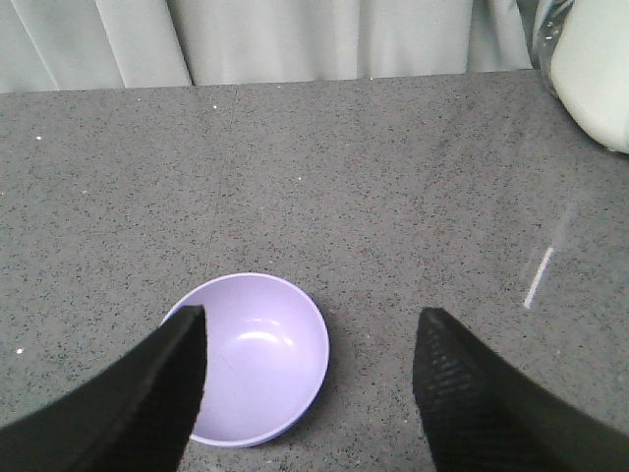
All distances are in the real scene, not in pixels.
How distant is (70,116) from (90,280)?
0.921 ft

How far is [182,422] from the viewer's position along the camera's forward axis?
0.318 ft

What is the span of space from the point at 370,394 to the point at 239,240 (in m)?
0.202

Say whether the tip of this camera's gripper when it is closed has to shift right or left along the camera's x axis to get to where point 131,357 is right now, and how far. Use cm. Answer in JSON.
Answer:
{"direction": "left", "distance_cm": 3.4}

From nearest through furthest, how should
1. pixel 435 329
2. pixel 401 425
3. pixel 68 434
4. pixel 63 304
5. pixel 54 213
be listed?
pixel 68 434 → pixel 435 329 → pixel 401 425 → pixel 63 304 → pixel 54 213

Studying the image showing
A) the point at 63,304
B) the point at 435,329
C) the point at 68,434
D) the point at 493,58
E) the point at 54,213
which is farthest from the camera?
the point at 493,58

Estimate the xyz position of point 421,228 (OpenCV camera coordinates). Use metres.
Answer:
(0.109, 0.008, 0.498)

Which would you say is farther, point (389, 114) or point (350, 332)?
point (389, 114)

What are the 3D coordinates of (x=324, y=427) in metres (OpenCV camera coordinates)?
(0.008, 0.160, 0.377)

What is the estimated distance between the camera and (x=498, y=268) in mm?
462

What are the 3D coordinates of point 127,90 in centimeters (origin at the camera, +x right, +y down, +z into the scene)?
(-26.0, -18.0, 67.8)

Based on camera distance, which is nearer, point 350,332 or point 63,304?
point 350,332

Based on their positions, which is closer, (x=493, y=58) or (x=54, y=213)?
(x=54, y=213)

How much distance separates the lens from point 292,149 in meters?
0.585

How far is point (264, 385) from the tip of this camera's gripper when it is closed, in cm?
29.5

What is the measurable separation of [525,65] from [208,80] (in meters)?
0.435

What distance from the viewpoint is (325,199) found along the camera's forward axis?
0.531 metres

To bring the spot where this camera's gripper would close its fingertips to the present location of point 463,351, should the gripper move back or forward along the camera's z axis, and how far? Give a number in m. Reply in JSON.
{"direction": "back", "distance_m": 0.027}

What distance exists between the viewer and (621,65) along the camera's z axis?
0.479 m

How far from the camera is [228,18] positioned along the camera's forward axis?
62.7 cm

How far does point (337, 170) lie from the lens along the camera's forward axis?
559mm

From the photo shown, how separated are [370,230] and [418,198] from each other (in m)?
0.070

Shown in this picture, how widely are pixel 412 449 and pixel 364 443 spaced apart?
0.117 ft

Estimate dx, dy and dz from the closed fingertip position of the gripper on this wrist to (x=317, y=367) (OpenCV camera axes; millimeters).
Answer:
(2, 81, 248)

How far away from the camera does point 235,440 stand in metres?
0.344

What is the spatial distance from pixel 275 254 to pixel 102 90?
0.385 meters

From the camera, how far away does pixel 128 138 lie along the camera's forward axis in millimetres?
611
